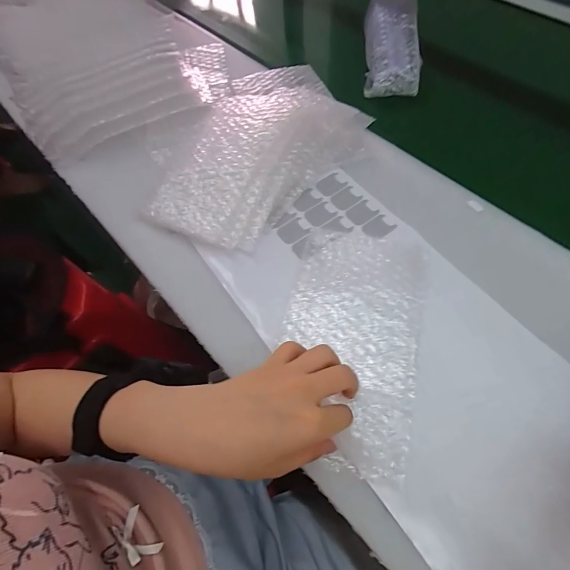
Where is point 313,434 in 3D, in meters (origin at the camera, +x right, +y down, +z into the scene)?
(0.017, 0.092, 0.215)

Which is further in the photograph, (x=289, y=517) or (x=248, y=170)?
(x=289, y=517)

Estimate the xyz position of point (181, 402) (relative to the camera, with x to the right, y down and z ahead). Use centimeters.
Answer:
(-6.9, 7.8, 23.2)

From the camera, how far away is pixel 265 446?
207 millimetres

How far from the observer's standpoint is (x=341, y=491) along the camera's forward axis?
0.265m

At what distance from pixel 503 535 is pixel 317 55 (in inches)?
41.06

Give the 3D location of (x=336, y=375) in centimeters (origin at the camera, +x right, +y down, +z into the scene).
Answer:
(3.7, 6.3, 24.6)

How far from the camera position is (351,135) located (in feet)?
1.390

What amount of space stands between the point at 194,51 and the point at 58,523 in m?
0.603

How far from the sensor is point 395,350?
0.303m

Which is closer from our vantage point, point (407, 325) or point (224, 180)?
point (407, 325)

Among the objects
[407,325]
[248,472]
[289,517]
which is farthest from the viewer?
[289,517]

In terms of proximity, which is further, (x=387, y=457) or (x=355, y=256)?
(x=355, y=256)

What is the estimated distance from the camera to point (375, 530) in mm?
254

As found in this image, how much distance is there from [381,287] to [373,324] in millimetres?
37

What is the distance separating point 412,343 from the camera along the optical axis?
30.4cm

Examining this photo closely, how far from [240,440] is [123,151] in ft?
1.278

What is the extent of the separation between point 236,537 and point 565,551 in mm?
277

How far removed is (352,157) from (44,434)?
40.4 centimetres

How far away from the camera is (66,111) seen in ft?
1.411

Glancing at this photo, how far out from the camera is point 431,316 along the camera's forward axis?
1.022 ft

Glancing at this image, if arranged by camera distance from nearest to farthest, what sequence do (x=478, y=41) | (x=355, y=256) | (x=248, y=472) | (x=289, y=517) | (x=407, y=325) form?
(x=248, y=472), (x=407, y=325), (x=355, y=256), (x=289, y=517), (x=478, y=41)

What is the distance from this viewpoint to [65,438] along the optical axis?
0.897ft
